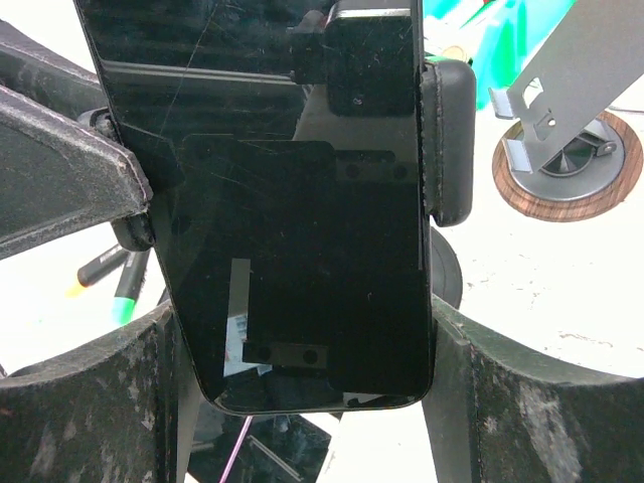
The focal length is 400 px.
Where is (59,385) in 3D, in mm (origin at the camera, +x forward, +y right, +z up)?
(62, -43, -23)

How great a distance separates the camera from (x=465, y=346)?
87mm

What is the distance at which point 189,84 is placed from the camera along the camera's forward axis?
84 mm

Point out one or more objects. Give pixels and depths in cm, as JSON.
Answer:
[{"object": "phone", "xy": [302, 192], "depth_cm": 9.3}]

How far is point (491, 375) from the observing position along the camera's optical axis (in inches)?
2.86

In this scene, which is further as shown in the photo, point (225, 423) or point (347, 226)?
point (225, 423)

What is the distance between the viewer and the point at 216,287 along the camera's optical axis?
10.3cm

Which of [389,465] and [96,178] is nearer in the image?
[96,178]

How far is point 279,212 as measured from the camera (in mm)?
95

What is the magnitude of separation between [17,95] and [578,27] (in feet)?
0.820

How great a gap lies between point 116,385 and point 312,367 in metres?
0.051

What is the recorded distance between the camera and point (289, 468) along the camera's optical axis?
280mm

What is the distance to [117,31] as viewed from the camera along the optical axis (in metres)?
0.080

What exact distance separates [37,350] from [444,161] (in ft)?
1.787

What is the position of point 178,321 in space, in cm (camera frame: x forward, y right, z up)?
(10.8, -4.0, -2.1)

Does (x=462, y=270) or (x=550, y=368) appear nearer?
(x=550, y=368)

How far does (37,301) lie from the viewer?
495 millimetres

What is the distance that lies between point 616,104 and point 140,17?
1.053ft
